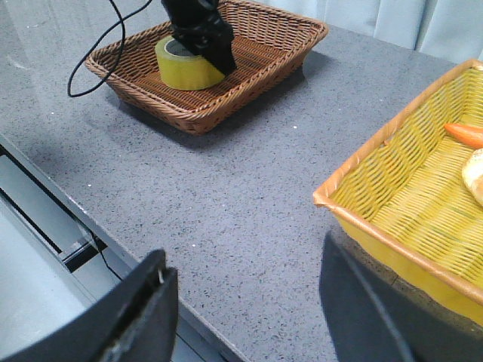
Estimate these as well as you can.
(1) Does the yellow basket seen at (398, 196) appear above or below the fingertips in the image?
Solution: above
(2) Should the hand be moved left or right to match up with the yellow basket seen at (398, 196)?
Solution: right
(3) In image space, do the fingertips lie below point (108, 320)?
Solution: no
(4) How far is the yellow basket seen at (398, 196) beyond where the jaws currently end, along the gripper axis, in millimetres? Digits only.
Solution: 288
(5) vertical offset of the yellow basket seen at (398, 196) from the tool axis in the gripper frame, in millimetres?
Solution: down by 102
